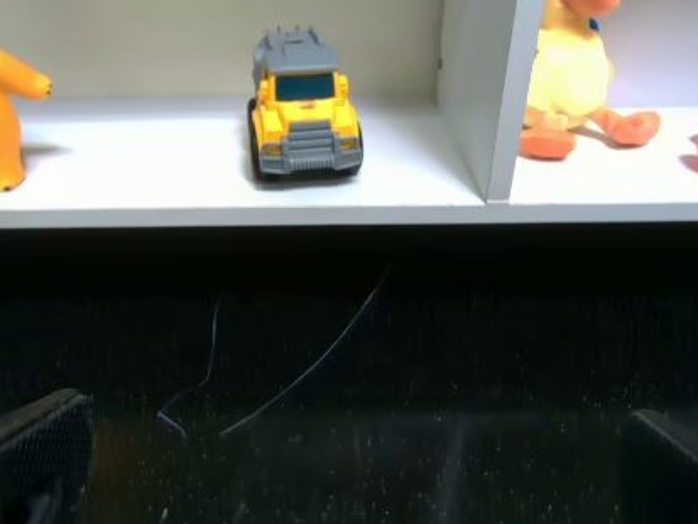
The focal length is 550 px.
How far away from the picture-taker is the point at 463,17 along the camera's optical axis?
13.58 inches

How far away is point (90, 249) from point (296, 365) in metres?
0.217

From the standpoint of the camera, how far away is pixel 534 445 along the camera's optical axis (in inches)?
10.84

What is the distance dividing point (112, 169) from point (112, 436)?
0.159 meters

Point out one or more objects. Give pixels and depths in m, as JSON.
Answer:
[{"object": "yellow truck", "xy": [303, 105], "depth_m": 0.291}]

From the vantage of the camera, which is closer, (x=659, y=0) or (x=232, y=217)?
(x=232, y=217)

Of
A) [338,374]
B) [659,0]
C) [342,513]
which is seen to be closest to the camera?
[342,513]

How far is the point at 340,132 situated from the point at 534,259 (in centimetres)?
20.3

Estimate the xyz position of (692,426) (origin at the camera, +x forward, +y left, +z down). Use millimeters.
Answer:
(286, -176, 85)

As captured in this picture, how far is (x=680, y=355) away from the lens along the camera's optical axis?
331 mm

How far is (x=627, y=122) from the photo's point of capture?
1.151 feet

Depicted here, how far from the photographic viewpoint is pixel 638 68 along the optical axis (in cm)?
42.2

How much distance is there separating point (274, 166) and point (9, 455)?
0.232 meters

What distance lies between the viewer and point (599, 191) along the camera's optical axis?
30.6cm

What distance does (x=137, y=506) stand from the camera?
0.244 meters

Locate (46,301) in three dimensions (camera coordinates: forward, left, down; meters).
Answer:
(0.372, 0.211, 0.028)

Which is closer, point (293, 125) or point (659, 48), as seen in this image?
point (293, 125)

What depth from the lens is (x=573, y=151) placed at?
35.2cm
